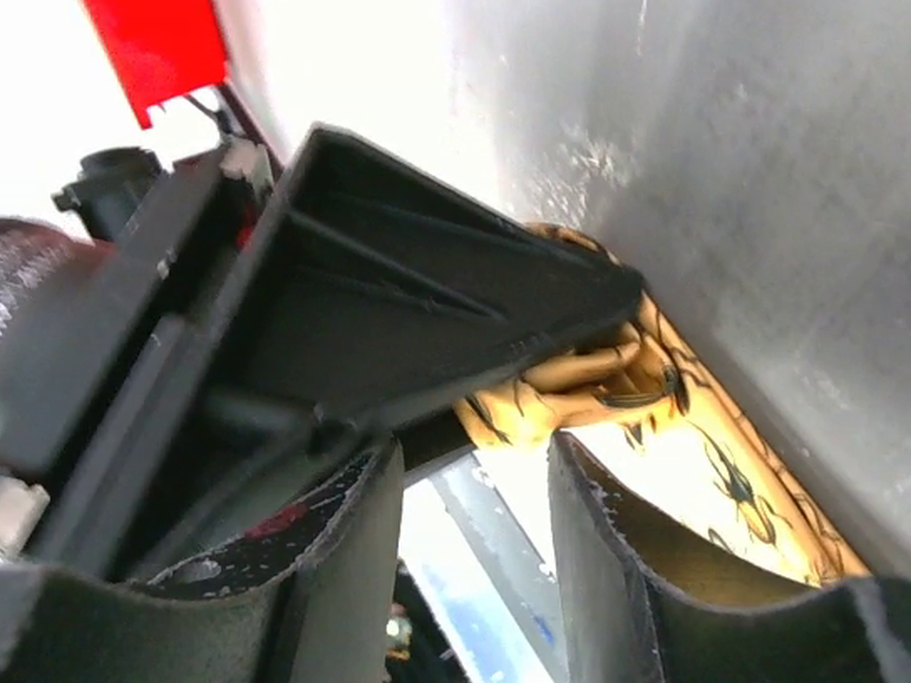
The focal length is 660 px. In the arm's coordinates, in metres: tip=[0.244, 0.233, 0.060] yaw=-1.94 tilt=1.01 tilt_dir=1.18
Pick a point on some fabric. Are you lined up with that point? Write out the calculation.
Fabric: at (680, 437)
Going straight down, the gripper lands at: (593, 383)
Error right in the image ≈ 0.019 m
Error up in the image ≈ -0.009 m
Image right, in the arm's axes = (cos(yaw), sin(yaw)) = (cos(-1.94), sin(-1.94)) = (-0.361, -0.933)
Image up, in the arm's axes = (-sin(yaw), cos(yaw)) = (0.933, -0.361)
Move = error right · image right + error up · image up = 0.019 · (-0.361, -0.933) + (-0.009) · (0.933, -0.361) = (-0.015, -0.014) m
New position = tip + move = (0.244, 0.233) + (-0.015, -0.014) = (0.229, 0.219) m
Distance to move = √((-0.015)² + (-0.014)²) = 0.021 m
Lined up (within 0.02 m)? 0.021 ≥ 0.02, so no
